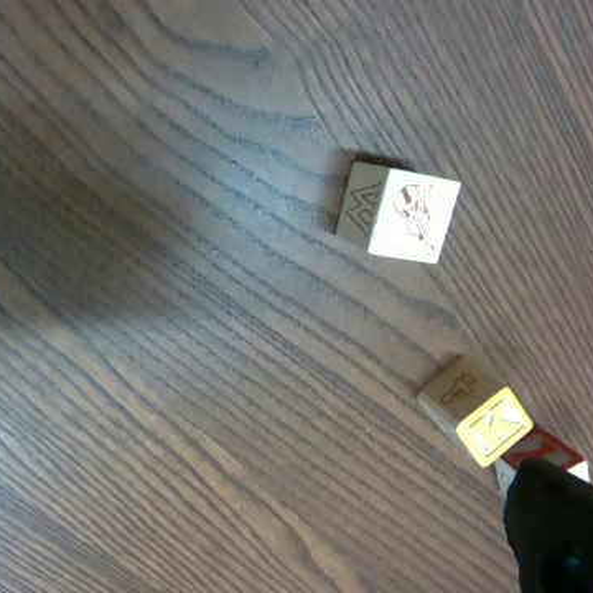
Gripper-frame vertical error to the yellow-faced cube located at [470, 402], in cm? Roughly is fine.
down 7 cm

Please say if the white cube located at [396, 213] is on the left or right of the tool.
right

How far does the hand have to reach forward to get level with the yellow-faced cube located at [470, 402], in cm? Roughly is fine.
approximately 11 cm

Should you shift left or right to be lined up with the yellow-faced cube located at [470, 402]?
right

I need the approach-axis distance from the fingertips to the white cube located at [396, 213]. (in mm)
approximately 110 mm

